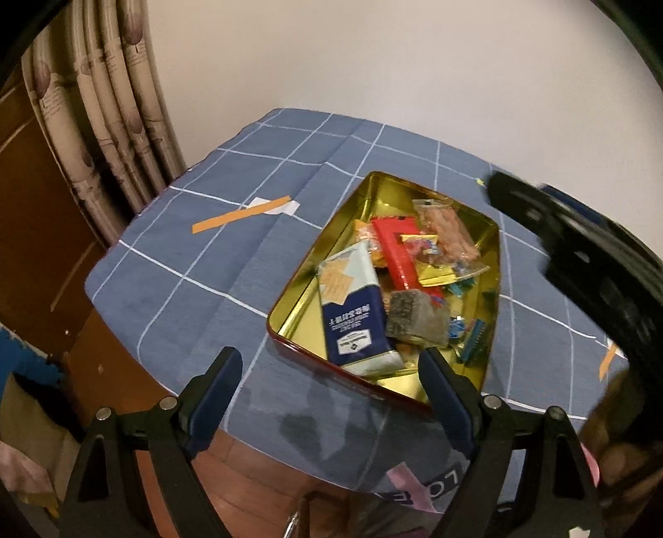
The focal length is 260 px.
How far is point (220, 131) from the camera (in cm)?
66.2
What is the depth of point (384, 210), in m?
0.324
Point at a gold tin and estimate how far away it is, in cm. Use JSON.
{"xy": [289, 314], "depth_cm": 23.4}
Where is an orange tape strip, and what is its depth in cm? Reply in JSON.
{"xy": [240, 215], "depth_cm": 31.4}
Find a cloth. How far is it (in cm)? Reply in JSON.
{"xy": [186, 257], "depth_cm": 27.5}
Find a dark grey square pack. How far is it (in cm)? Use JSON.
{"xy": [414, 318], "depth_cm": 17.3}
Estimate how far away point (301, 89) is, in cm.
48.2
